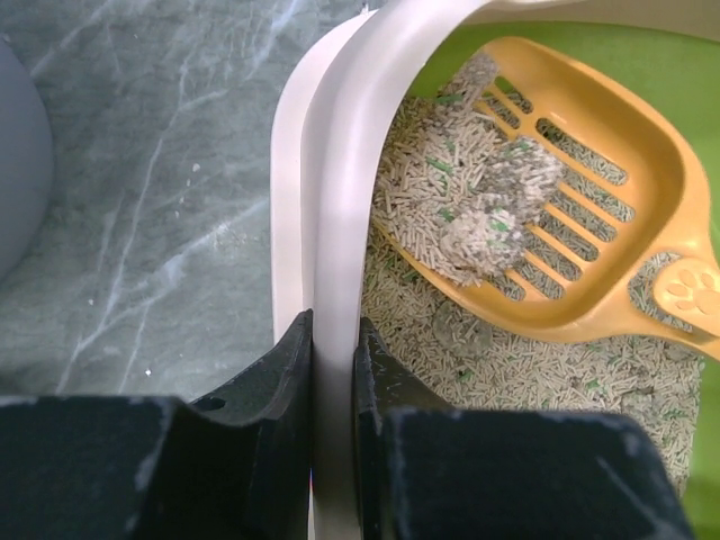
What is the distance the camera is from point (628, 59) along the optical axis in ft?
0.68

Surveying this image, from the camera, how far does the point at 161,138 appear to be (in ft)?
0.83

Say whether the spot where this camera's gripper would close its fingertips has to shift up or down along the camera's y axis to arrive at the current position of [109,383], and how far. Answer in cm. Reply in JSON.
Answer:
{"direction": "down", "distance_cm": 4.4}

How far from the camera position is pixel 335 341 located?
0.12 metres

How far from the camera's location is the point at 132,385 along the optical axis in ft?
0.80

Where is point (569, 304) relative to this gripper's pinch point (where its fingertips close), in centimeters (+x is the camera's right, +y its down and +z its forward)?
(9.2, -0.5, 2.8)

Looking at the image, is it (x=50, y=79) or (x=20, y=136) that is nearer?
(x=20, y=136)

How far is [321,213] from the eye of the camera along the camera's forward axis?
4.66 inches

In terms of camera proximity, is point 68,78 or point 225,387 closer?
point 225,387

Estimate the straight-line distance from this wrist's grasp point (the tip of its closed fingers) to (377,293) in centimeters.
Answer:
9.9

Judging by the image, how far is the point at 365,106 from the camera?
0.12 metres

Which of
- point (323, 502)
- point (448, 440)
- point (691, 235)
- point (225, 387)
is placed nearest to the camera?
point (448, 440)

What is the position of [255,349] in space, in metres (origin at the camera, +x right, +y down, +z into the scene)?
(-0.060, 0.044, 0.256)

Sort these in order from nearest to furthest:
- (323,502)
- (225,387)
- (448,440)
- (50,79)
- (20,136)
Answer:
1. (448,440)
2. (225,387)
3. (323,502)
4. (20,136)
5. (50,79)

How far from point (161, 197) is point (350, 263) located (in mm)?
180

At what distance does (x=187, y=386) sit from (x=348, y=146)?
190mm

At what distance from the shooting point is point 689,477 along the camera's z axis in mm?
272

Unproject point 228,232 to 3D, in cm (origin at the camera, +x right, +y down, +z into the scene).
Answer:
(-7.5, -2.4, 25.6)

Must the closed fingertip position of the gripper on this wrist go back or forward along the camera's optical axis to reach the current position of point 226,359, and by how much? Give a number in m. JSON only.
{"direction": "forward", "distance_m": 0.104}

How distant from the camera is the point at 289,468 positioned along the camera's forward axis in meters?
0.08

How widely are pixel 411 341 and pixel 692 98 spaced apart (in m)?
0.19

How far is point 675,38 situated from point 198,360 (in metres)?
0.29

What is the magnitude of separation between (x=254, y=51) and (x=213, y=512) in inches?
10.68

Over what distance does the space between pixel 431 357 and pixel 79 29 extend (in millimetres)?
273

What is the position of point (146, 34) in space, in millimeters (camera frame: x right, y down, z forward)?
(-123, -139, 253)

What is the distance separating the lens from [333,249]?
11.6 cm

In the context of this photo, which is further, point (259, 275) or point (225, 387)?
point (259, 275)
